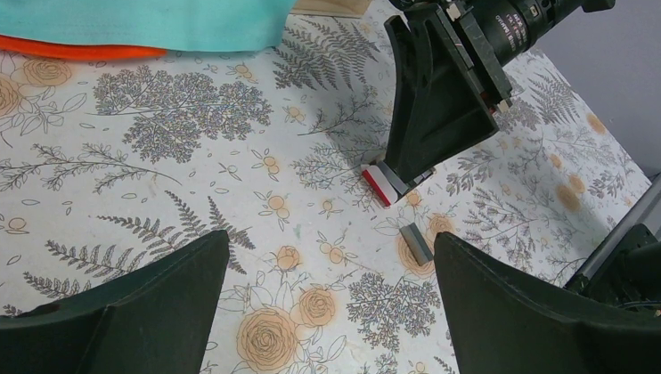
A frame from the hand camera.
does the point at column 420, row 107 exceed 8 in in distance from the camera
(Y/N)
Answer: Y
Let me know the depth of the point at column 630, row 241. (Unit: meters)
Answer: About 0.461 m.
